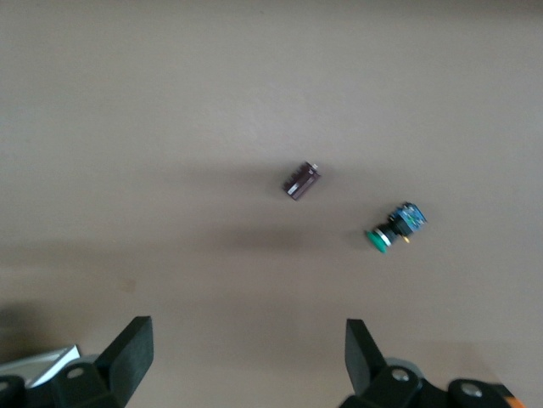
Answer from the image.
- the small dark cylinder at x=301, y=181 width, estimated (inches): 1.2
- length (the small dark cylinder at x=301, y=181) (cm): 5.7
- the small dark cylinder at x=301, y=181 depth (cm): 45.6
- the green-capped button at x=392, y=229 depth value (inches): 18.4
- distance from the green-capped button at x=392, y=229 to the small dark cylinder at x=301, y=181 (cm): 14.8
